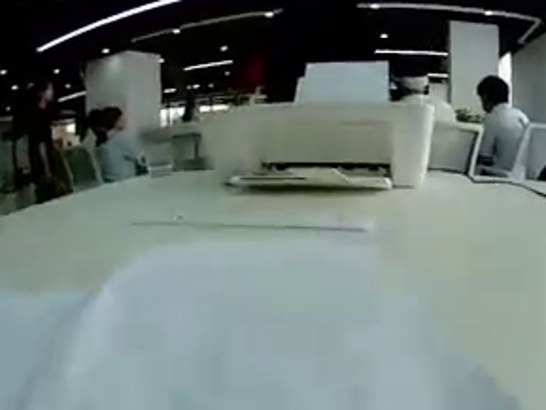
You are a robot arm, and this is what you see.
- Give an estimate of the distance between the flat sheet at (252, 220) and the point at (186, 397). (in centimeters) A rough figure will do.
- 33 cm
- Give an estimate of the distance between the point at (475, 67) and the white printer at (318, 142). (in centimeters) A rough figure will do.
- 546 cm
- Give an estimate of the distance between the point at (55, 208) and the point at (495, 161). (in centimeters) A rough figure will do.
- 236 cm
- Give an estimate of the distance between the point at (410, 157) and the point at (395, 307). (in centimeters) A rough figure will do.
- 48 cm
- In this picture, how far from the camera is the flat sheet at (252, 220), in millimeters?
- 466 mm
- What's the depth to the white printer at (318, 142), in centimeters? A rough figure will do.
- 72 cm
